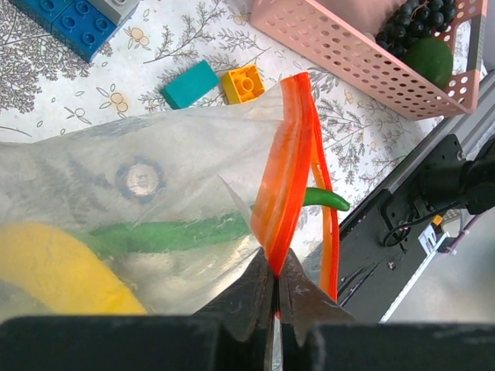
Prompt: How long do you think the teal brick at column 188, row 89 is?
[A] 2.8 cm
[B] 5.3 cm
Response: [B] 5.3 cm

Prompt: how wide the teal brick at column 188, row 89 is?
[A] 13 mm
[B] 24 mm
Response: [B] 24 mm

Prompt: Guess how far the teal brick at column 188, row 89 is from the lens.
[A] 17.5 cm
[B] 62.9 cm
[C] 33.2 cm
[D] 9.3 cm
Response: [C] 33.2 cm

